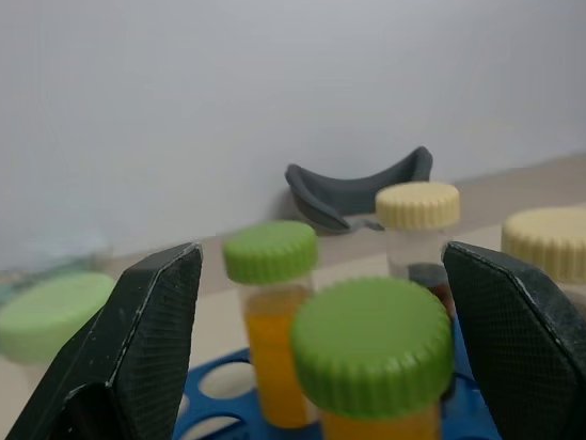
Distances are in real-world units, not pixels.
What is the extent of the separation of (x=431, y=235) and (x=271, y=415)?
0.10 metres

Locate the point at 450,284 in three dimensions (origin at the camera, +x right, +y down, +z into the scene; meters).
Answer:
(0.038, 0.015, 0.102)

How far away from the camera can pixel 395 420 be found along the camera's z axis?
0.08m

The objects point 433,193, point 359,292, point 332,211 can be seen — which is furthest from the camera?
point 332,211

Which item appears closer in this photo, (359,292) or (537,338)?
(537,338)

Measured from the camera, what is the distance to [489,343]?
8.2cm

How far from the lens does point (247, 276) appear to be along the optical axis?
5.86 inches

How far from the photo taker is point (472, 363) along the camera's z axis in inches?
3.57

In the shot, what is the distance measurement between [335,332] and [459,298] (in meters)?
0.03

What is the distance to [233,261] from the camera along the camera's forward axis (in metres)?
0.15

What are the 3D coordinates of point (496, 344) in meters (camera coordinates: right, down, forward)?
(0.038, 0.023, 0.078)

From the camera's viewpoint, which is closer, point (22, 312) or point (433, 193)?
point (22, 312)

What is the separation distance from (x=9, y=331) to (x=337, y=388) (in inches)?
4.27

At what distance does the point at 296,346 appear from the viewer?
0.09m

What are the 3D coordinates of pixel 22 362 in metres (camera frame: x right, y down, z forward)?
(-0.087, 0.046, 0.134)

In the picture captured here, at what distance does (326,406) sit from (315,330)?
15 mm

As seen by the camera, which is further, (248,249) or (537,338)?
(248,249)

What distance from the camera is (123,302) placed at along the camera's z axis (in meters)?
0.07

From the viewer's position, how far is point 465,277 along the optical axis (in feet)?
0.30

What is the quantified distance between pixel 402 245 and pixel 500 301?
0.11 meters

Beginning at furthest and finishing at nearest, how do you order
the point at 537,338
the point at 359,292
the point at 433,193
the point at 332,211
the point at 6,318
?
the point at 332,211, the point at 433,193, the point at 6,318, the point at 359,292, the point at 537,338

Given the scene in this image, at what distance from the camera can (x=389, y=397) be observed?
0.255ft
